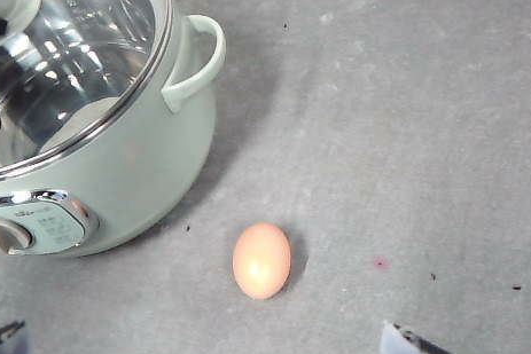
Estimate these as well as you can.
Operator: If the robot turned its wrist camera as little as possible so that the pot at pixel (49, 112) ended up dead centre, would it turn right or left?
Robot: Left
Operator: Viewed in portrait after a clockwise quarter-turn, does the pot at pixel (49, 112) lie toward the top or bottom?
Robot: Top
